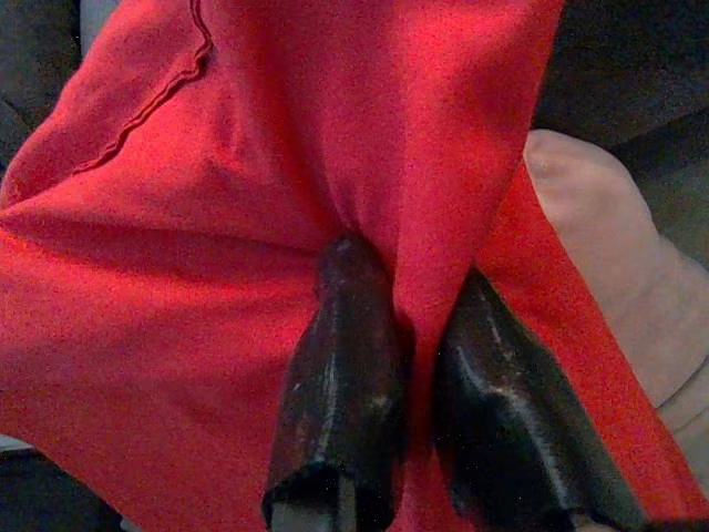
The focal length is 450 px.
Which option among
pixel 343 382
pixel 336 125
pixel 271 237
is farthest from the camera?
pixel 271 237

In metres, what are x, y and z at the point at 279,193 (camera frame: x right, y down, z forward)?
(-0.015, -0.013, 0.092)

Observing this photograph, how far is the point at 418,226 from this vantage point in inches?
2.49

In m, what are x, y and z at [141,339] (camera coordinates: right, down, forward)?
(-0.051, 0.020, 0.106)

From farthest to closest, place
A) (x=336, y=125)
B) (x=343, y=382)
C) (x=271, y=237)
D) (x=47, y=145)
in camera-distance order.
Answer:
(x=47, y=145)
(x=271, y=237)
(x=336, y=125)
(x=343, y=382)

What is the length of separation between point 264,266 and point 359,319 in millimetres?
49

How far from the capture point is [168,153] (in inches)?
4.06

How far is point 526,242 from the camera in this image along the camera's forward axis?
94 mm

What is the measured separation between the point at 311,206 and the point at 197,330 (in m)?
0.04

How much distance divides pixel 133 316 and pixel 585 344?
0.10m

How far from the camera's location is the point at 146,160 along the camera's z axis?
0.11 meters

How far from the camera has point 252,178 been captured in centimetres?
9.2

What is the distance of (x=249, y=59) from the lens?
81 millimetres

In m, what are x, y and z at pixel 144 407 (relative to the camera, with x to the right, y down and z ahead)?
(-0.056, 0.041, 0.118)

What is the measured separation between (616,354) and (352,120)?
0.251 feet

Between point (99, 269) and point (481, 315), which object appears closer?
point (481, 315)

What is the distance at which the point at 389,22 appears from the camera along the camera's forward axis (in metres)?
0.07

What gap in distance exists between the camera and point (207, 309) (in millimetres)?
104

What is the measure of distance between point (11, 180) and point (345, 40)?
4.67 inches

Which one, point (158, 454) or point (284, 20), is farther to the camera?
point (158, 454)

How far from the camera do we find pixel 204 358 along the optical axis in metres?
0.10

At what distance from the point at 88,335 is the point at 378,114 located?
0.09 meters

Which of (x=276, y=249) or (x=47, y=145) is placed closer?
(x=276, y=249)
